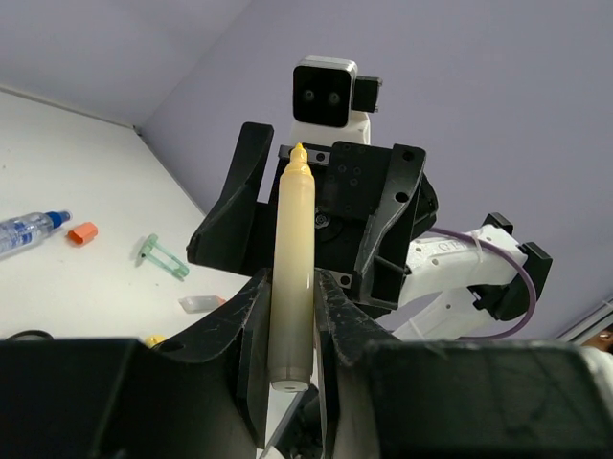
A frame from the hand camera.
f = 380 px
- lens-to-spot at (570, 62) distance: 71.8 cm
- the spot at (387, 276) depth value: 22.0 cm
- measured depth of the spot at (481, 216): 77.4 cm
